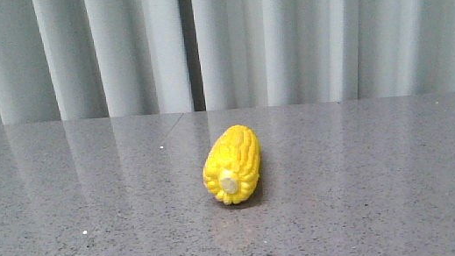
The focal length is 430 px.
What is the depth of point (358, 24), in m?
0.72
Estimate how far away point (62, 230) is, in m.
0.38
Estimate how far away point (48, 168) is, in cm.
53.3
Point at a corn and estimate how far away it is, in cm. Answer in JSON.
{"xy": [231, 173], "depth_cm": 37.6}
